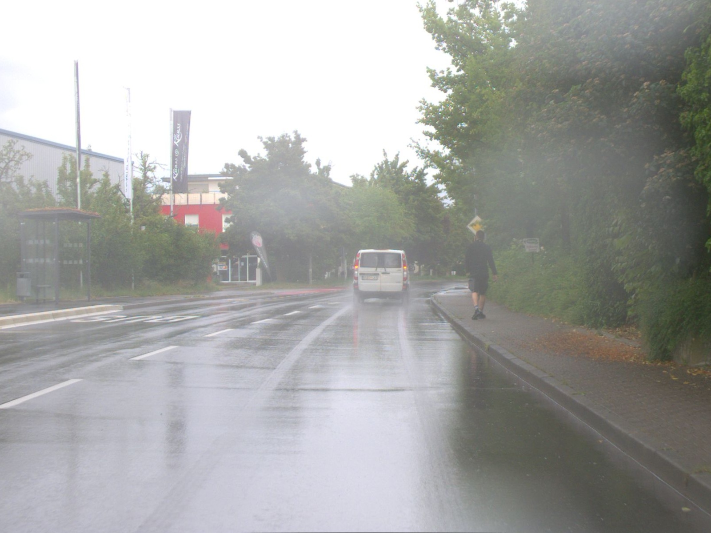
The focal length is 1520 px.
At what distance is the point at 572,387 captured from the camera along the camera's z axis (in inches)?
597

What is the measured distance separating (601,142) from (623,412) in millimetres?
4354

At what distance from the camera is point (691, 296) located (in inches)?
679

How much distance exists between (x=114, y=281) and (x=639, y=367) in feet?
110

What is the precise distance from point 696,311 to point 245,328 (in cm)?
1300

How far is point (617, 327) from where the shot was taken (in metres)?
24.2

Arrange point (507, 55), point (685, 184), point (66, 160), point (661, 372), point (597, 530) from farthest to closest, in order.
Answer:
point (66, 160) → point (507, 55) → point (661, 372) → point (685, 184) → point (597, 530)

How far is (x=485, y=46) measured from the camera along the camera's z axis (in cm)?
4349

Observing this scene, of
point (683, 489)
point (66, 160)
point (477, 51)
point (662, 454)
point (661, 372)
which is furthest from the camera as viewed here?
point (66, 160)

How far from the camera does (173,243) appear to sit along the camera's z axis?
189ft

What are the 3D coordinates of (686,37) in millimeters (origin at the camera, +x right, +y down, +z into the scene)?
(3455, -2373, 15863)

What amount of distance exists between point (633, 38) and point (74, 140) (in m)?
45.7

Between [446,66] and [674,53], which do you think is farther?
[446,66]

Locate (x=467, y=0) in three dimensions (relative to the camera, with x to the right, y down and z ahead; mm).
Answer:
(2705, -6385, 36675)

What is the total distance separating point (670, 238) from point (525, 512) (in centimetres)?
913

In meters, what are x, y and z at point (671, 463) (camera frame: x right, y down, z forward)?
(2.08, 1.29, 10.02)

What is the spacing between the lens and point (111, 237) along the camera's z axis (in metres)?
49.7

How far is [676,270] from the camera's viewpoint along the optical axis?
63.1 ft

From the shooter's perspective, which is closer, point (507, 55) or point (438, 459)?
point (438, 459)

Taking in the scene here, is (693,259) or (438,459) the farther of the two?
(693,259)

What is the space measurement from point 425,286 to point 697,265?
3088 cm

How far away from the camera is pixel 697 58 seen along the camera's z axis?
15980 millimetres

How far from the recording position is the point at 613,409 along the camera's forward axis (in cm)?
1304
